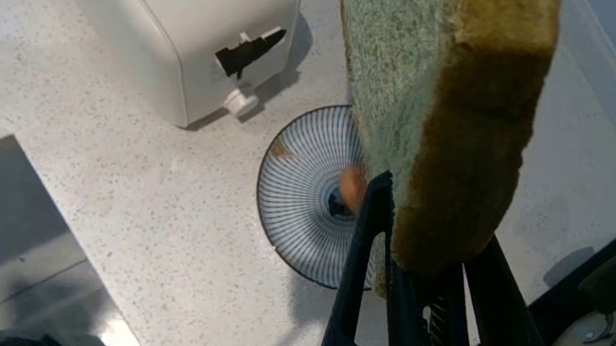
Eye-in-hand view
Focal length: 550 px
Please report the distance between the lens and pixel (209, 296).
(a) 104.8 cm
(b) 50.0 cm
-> b
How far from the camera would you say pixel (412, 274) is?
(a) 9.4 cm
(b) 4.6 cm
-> a
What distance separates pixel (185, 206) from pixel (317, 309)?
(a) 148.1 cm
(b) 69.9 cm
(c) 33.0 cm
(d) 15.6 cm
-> d
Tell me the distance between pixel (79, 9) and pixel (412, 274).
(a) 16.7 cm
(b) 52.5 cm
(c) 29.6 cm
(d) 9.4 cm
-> b
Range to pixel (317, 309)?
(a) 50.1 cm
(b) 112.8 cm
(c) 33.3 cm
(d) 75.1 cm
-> a
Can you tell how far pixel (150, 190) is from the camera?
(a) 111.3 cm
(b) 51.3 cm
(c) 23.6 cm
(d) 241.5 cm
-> b
